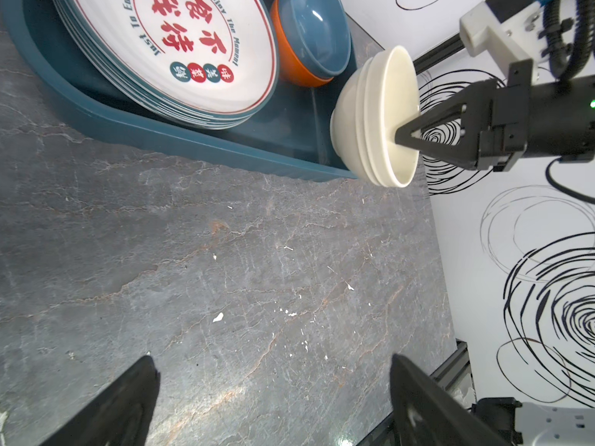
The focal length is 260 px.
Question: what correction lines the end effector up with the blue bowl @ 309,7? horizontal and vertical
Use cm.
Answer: Right by 4.9 centimeters; up by 16.8 centimeters

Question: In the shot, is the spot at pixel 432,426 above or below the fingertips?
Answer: Below

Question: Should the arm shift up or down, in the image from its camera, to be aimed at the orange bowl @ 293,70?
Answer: Up

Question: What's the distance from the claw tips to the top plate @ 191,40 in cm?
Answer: Approximately 27.2 centimeters

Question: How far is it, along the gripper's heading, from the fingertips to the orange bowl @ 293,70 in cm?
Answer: Approximately 29.4 centimeters

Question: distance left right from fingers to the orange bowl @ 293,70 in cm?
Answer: Right by 2.7 centimeters

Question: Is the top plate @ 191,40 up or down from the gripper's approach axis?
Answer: Up

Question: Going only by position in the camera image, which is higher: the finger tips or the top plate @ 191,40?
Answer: The top plate @ 191,40

